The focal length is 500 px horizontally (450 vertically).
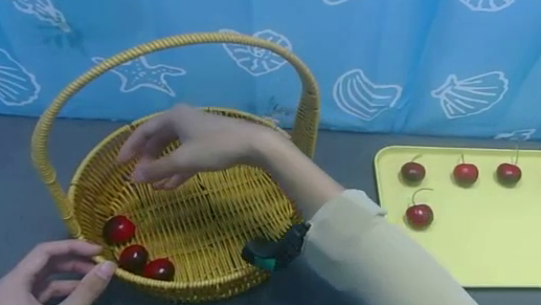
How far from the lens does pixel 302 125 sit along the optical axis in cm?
54.1

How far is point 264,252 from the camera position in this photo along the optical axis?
439mm

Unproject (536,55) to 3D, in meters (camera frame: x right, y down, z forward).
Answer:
(0.324, -0.131, 0.569)

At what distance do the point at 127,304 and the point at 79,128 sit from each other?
33.2 centimetres

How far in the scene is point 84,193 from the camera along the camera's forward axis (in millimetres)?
576

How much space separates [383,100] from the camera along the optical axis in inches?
25.05

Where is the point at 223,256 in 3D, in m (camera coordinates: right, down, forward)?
(-0.051, 0.128, 0.567)

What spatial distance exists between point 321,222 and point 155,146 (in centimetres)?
21.6

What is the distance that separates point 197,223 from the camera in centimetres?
60.3

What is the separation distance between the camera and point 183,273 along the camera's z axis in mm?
553

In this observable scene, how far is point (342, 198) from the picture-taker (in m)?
0.396

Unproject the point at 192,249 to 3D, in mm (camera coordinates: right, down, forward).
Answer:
(-85, 121, 576)

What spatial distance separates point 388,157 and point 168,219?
29.7 centimetres

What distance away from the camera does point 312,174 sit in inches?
16.40

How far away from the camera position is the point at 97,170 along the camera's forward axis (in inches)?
23.49

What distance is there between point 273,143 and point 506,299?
13.56 inches
